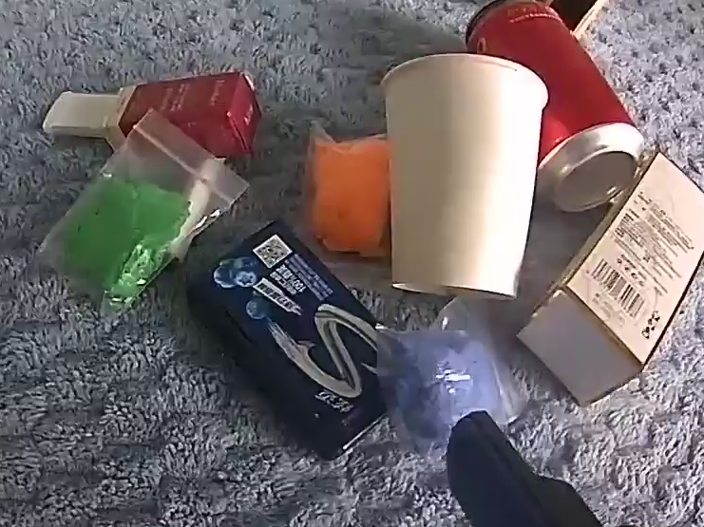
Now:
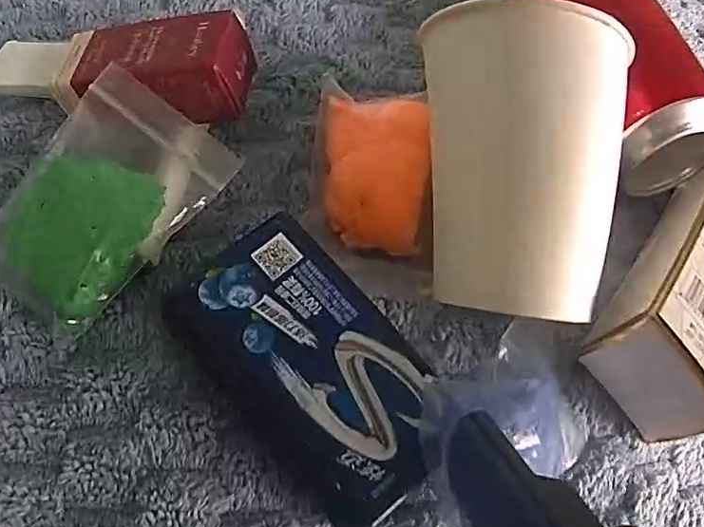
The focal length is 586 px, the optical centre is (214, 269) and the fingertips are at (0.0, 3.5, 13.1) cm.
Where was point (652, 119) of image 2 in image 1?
[569, 143]
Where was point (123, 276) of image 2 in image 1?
[156, 267]
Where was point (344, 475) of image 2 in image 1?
[321, 408]
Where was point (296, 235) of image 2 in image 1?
[287, 236]
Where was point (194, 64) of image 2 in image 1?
[212, 112]
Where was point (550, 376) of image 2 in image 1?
[493, 349]
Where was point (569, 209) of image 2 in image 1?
[489, 211]
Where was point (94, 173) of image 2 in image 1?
[136, 192]
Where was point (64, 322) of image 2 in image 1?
[110, 301]
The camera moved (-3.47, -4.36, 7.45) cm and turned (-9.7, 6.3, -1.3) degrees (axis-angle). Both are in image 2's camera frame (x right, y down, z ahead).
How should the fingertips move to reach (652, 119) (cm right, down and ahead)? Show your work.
Match in image 1: (569, 143)
Lens distortion: too large to triangulate
Estimated depth ≈ 15.1 cm
Right of the camera ≈ 14.7 cm
Down from the camera ≈ -5.0 cm
From the fingertips = (right, down, depth) - fingertips = (14.7, -5.0, 15.1) - (0.0, 3.5, 13.1) = (14.7, -8.5, 2.0) cm
Would the fingertips close on that exact spot? no
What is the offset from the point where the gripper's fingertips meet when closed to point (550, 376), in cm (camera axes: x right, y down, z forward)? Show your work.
Match in image 1: (493, 349)
Lens distortion: too large to triangulate
Estimated depth ≈ 17.1 cm
Right of the camera ≈ 11.3 cm
Down from the camera ≈ 3.6 cm
From the fingertips = (right, down, depth) - fingertips = (11.3, 3.6, 17.1) - (0.0, 3.5, 13.1) = (11.3, 0.1, 4.0) cm
Would the fingertips close on that exact spot? no
